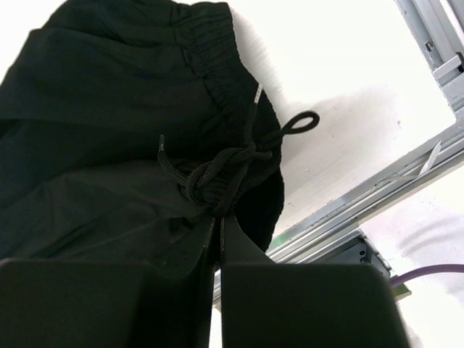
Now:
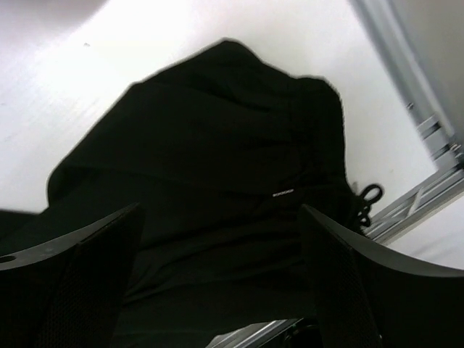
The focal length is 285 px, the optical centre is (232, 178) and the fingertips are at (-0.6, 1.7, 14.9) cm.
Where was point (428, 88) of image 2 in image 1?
[453, 18]
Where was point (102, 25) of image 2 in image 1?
out of view
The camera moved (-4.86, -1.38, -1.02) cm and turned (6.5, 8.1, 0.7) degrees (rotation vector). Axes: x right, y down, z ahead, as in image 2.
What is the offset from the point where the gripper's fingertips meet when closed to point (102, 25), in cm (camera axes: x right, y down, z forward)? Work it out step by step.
In image 1: out of view, so can't triangulate
Depth ≈ 22.0 cm
Right of the camera ≈ -10.2 cm
Down from the camera ≈ -12.0 cm
Offset = (right, down, depth) − fingertips = (-10.2, -12.0, 22.0) − (-0.6, 1.7, 14.9) = (-9.6, -13.7, 7.1) cm
Between the fingers? no
